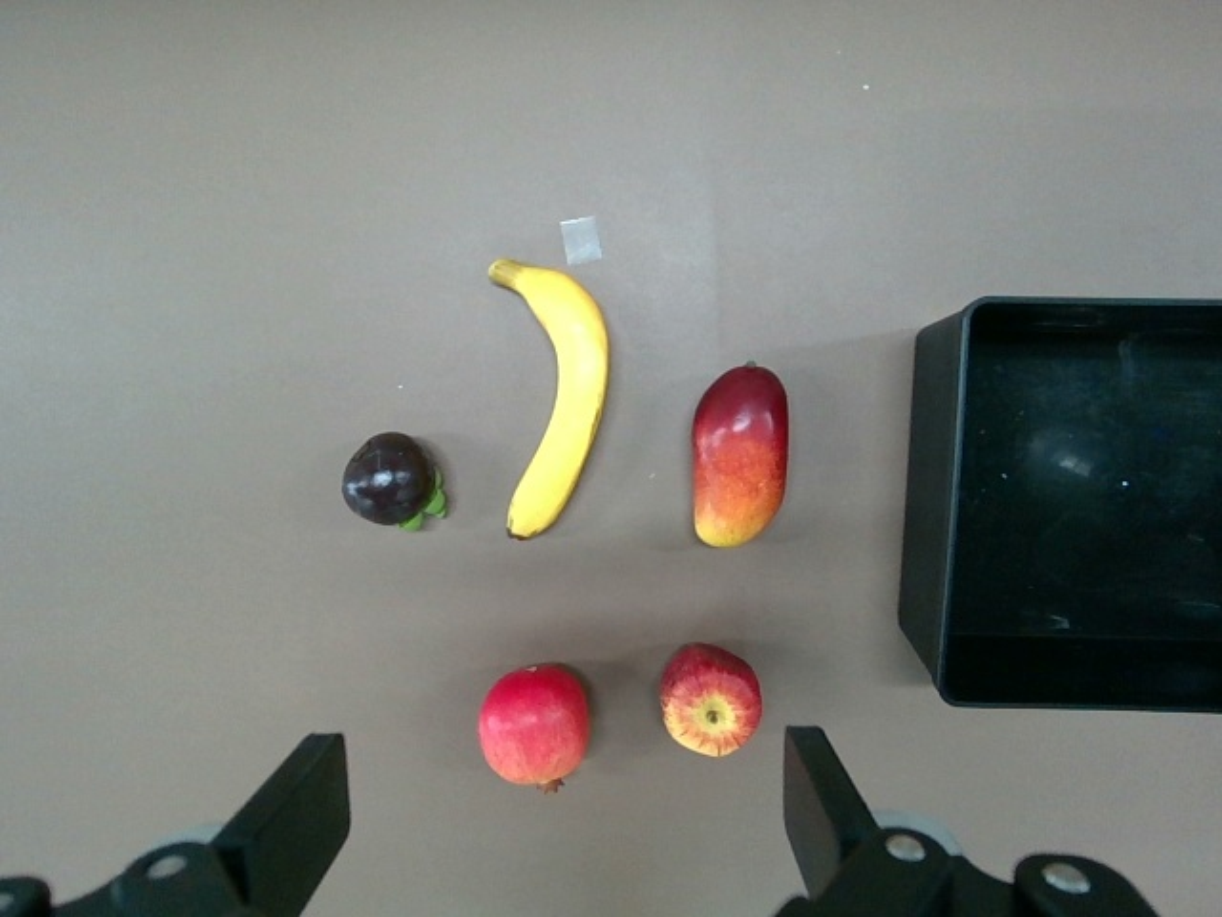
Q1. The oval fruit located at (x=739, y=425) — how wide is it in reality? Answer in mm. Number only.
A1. 60

